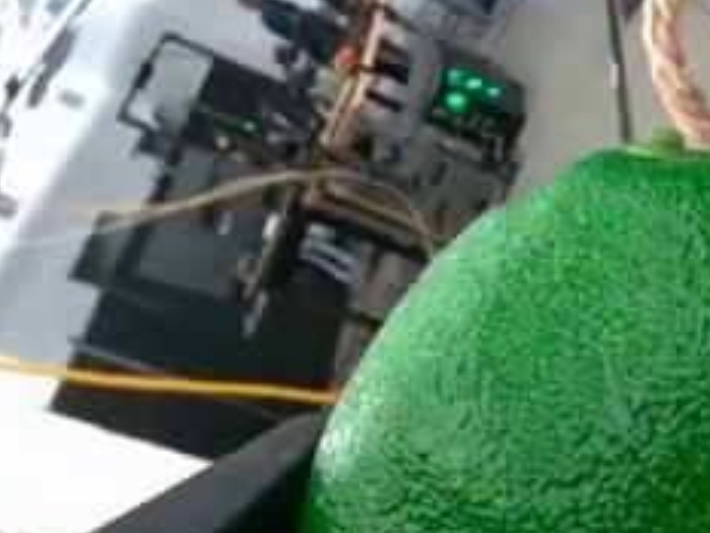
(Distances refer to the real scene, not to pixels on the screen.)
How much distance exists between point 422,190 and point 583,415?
4816 mm

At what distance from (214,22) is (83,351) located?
164.6cm

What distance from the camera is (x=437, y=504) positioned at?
0.074 metres

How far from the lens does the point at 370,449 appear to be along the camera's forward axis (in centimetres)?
8.0

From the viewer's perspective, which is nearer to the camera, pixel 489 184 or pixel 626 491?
pixel 626 491

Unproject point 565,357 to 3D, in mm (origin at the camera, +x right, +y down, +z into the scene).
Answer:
(16, 7, 72)

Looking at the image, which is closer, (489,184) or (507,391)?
(507,391)

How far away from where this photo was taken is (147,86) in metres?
4.861

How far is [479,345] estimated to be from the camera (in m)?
0.076

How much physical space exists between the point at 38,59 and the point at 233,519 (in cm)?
498.7

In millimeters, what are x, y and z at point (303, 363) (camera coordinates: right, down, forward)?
(-220, 463, 4813)

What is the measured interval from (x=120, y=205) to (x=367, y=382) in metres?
4.834

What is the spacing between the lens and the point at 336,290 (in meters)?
4.841

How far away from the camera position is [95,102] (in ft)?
15.796

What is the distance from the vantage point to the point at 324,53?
4.961 metres

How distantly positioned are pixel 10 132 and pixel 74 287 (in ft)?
2.418

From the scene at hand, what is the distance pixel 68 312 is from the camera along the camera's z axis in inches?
187.53

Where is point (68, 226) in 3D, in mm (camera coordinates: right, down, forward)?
(-1243, -175, 4777)

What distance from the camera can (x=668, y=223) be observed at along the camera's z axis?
0.075 metres

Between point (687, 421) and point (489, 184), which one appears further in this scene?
point (489, 184)

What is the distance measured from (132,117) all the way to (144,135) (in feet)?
0.326
